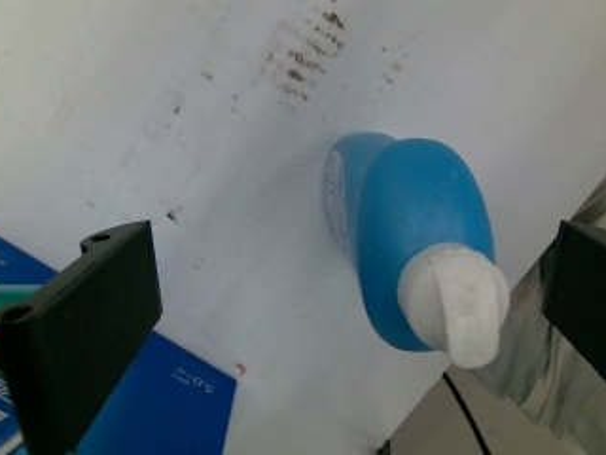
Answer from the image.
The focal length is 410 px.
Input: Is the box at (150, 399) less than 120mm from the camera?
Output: no
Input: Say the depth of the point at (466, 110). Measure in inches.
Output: That's 11.7in.
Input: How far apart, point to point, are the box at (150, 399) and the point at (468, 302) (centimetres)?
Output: 22.5cm
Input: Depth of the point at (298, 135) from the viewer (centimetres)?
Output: Roughly 29.7cm from the viewpoint.
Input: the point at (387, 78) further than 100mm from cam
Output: yes
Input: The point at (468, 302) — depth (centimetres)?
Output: Depth: 11.8cm.
